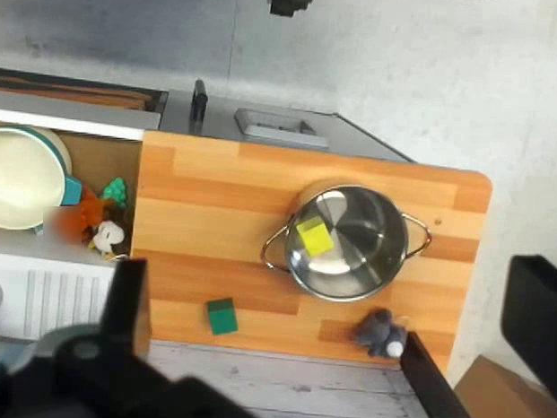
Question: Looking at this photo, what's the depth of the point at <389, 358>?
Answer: ~80.2 cm

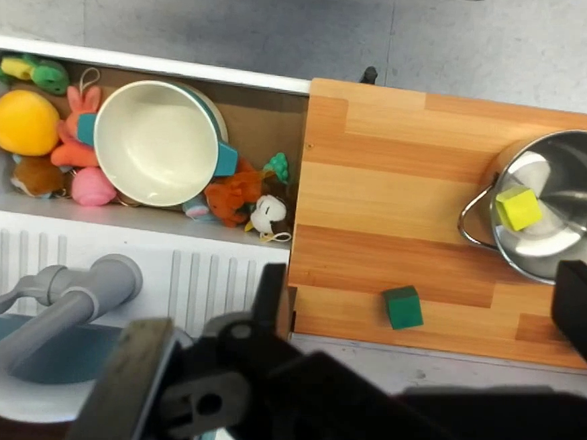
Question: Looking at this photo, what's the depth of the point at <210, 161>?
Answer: ~54.4 cm

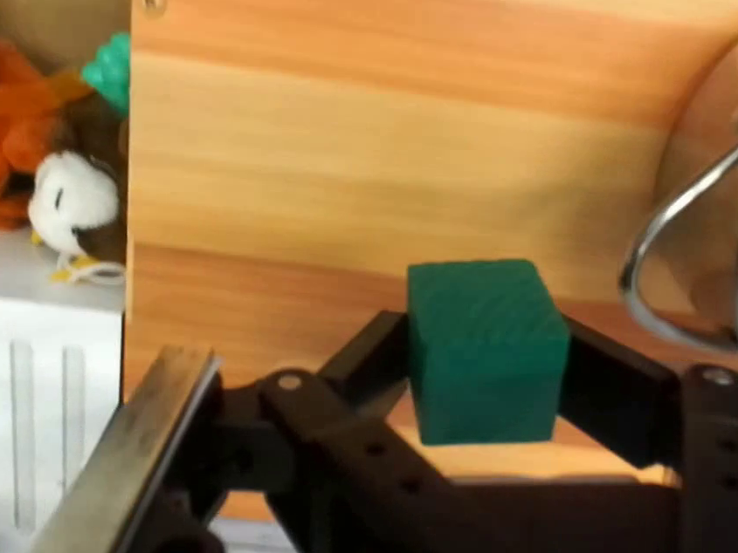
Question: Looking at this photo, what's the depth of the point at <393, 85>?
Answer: ~20.0 cm

